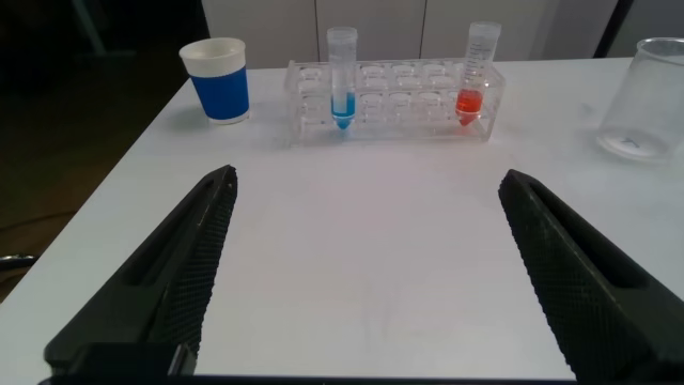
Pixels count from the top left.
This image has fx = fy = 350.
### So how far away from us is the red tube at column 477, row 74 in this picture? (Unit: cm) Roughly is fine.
Depth: 37 centimeters.

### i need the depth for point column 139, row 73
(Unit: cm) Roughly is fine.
Depth: 259 centimeters.

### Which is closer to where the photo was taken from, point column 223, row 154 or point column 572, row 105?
Point column 223, row 154 is closer.

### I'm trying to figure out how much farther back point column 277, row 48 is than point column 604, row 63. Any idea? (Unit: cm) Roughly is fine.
Something like 71 centimeters.

